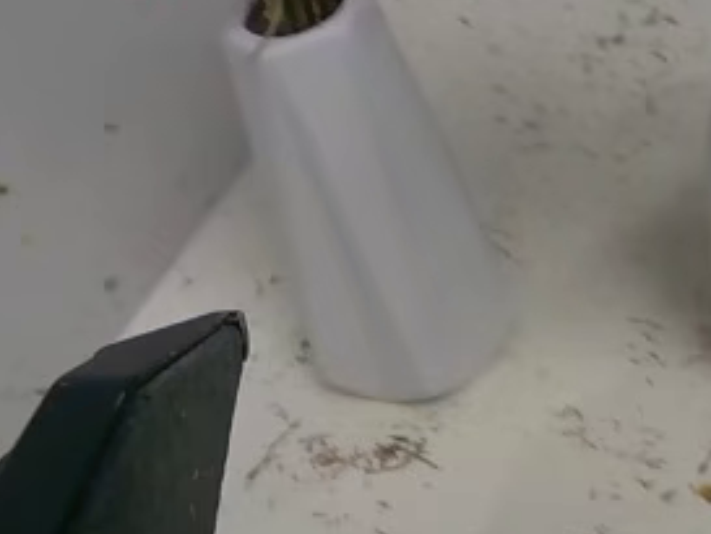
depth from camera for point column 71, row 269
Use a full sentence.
The z-distance from the camera to point column 71, row 269 is 46.5 cm.
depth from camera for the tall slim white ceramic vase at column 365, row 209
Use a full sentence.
The z-distance from the camera to the tall slim white ceramic vase at column 365, row 209 is 30.2 cm.
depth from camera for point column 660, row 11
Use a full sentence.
The z-distance from the camera to point column 660, row 11 is 47.1 cm.
